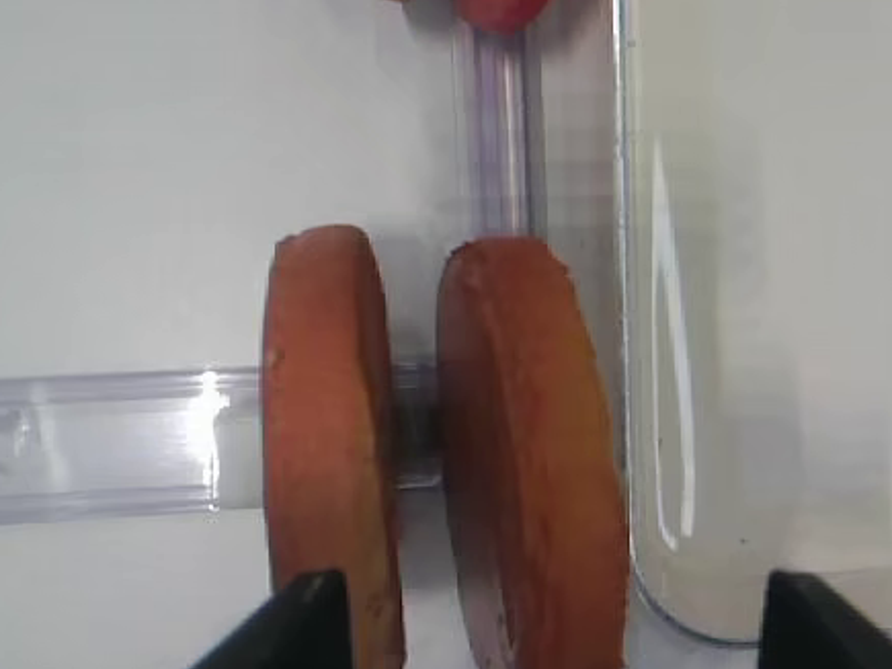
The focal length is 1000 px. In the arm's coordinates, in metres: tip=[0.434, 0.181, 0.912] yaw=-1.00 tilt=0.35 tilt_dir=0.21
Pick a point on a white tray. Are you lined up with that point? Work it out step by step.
White tray: at (876, 243)
Spot straight below the gripper: (528, 555)
Error right in the picture ≈ 0.102 m
Error up in the picture ≈ 0.056 m
Picture right, in the arm's axes = (cos(yaw), sin(yaw)) = (cos(-1.00), sin(-1.00)) = (0.540, -0.841)
Picture up, in the arm's axes = (-sin(yaw), cos(yaw)) = (0.841, 0.540)
Move = error right × picture right + error up × picture up = 0.102 × (0.540, -0.841) + 0.056 × (0.841, 0.540) = (0.102, -0.056) m
Target = tip + move = (0.434, 0.181) + (0.102, -0.056) = (0.536, 0.125) m
Length of the move = √(0.102² + (-0.056)²) = 0.116 m
Lined up (within 0.02 m)? 0.116 ≥ 0.02, so no
